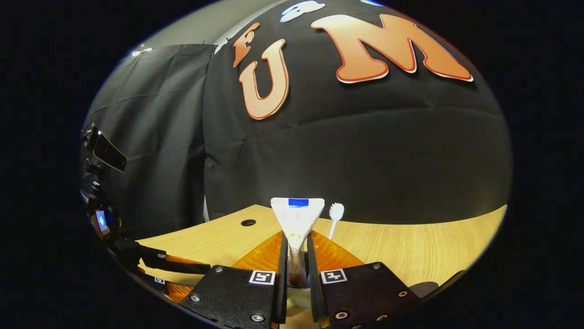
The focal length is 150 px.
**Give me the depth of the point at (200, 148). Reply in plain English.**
I'd say 65cm.

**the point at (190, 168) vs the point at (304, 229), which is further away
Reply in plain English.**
My answer is the point at (190, 168).

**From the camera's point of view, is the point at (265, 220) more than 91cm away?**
no

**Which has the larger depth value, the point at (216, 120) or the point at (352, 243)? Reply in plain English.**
My answer is the point at (216, 120).

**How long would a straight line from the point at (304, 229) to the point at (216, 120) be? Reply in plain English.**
69cm or so.

